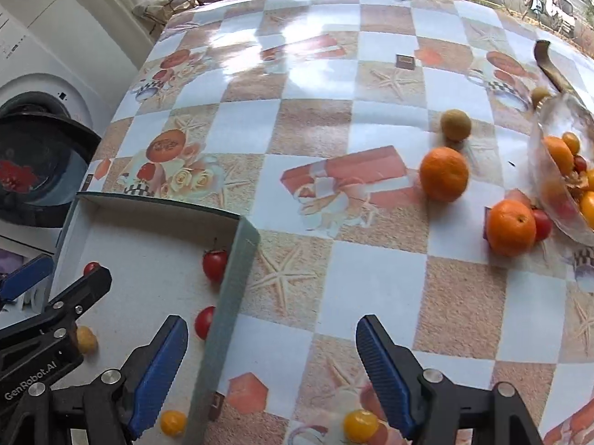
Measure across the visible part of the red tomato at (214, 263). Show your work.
True size ≈ 2.2 cm
Opposite edges: (211, 280), (217, 250)
Size in pixels = sqrt((217 - 211)^2 + (280 - 250)^2) = 31 px
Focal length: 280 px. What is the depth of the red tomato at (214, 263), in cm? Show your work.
Distance from the camera = focal length * true size / size in pixels = 280 * 2.2 / 31 = 19.9 cm
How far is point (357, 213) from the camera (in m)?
0.19
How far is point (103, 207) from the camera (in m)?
0.26
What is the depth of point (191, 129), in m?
0.26
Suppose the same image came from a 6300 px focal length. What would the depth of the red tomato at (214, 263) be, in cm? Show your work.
Distance from the camera = focal length * true size / size in pixels = 6300 * 2.2 / 31 = 447.1 cm
